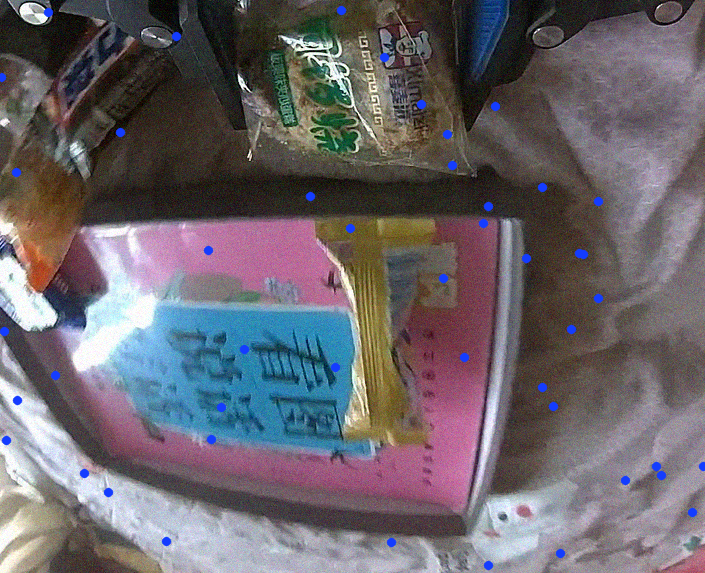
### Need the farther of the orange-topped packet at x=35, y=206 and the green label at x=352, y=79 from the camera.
orange-topped packet

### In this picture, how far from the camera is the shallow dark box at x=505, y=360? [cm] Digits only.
15.1

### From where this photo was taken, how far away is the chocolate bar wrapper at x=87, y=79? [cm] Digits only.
9.7

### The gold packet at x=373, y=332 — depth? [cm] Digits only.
14.6

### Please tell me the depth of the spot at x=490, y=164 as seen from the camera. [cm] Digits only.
12.6

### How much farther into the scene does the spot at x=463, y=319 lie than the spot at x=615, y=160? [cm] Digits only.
6.4

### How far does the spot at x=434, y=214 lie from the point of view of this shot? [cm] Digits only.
11.6

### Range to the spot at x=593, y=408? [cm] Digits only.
18.4

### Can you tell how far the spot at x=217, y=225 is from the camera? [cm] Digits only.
16.6

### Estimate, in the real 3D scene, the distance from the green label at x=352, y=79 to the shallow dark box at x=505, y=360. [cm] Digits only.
11.3

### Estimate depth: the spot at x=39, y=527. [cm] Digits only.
112.0

